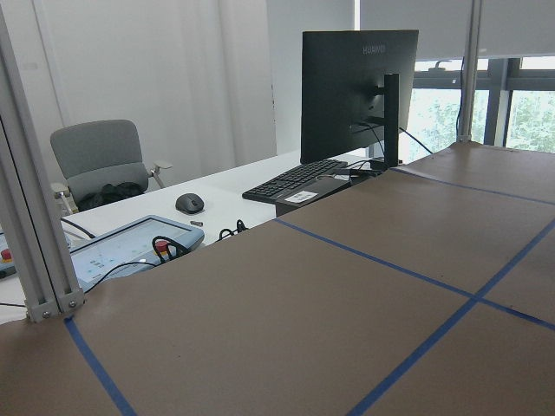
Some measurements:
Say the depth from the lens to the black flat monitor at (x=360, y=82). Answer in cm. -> About 107.5 centimeters
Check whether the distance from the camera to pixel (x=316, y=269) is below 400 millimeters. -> No
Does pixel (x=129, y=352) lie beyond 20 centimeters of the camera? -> Yes
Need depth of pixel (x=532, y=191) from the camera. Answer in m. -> About 0.840 meters
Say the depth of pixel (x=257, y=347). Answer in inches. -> About 18.0 inches
